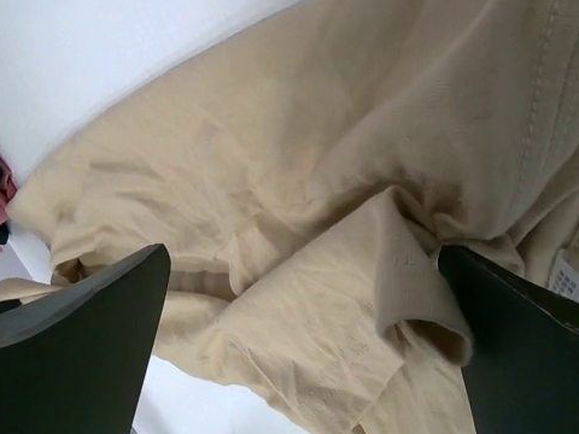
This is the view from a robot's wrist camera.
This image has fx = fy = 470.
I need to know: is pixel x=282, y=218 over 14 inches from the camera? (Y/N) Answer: N
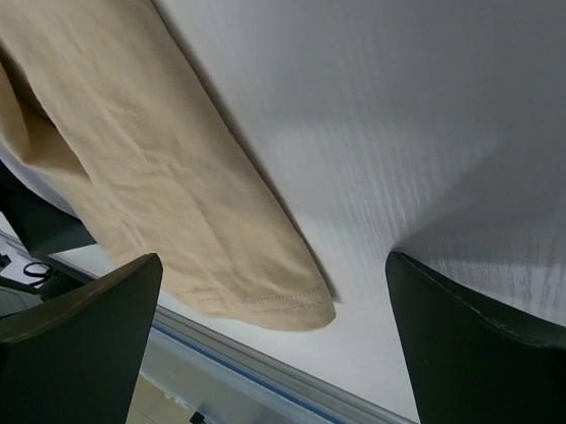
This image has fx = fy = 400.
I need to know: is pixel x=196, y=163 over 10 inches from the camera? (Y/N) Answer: N
